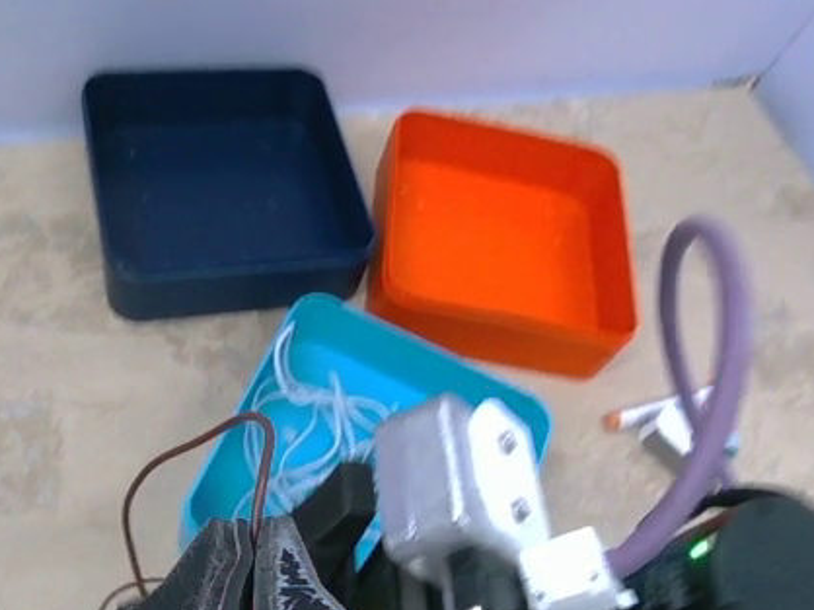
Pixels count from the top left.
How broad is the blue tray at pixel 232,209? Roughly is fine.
19 centimeters
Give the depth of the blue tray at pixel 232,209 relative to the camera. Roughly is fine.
64 centimeters
